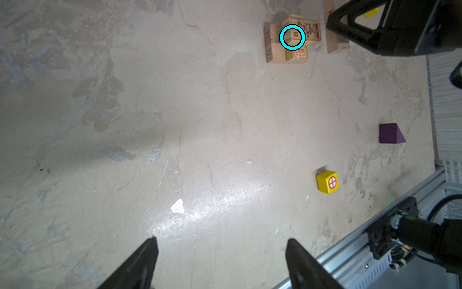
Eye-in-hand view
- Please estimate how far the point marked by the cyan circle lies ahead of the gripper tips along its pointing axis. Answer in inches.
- About 7.5 inches.
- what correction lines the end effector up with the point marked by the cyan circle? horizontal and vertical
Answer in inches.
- 3.9 inches to the right, 4.1 inches up.
